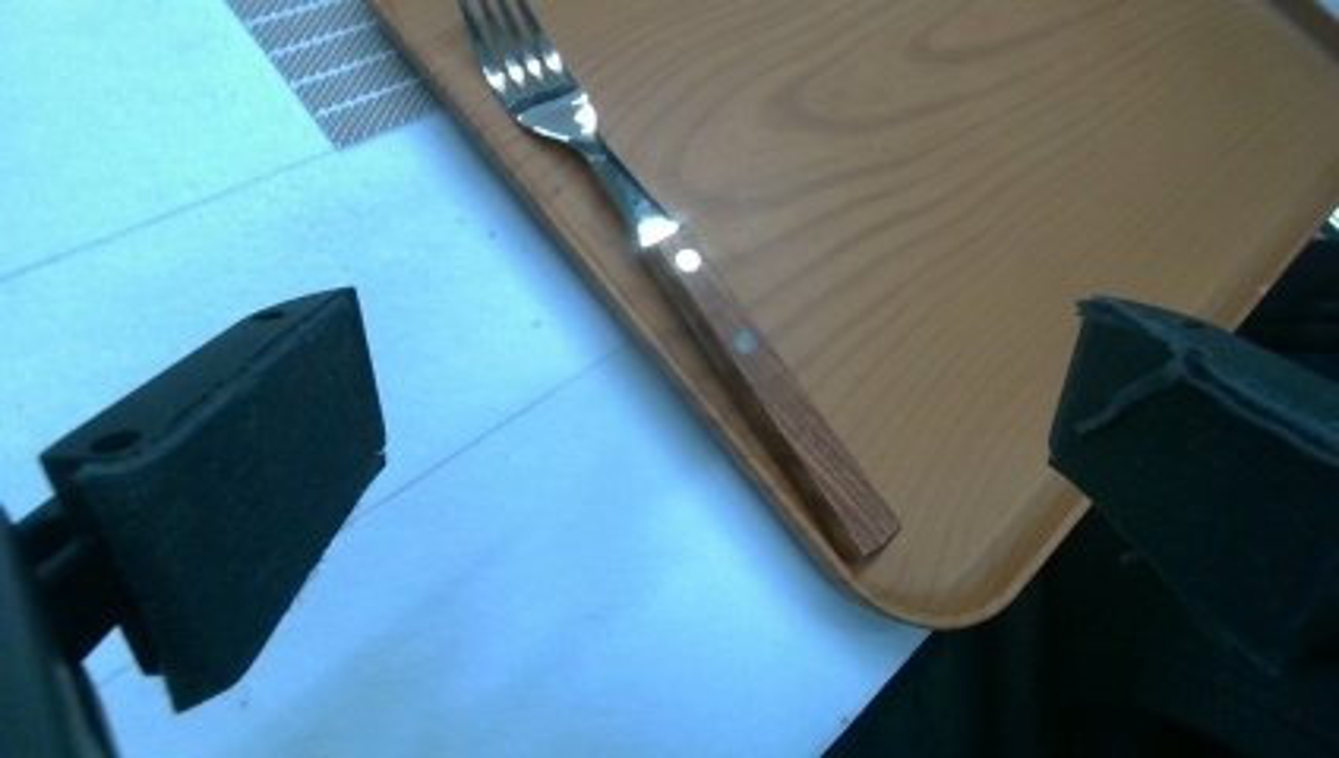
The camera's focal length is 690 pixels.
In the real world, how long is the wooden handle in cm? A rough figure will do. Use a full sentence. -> The longest measurement of the wooden handle is around 10 cm.
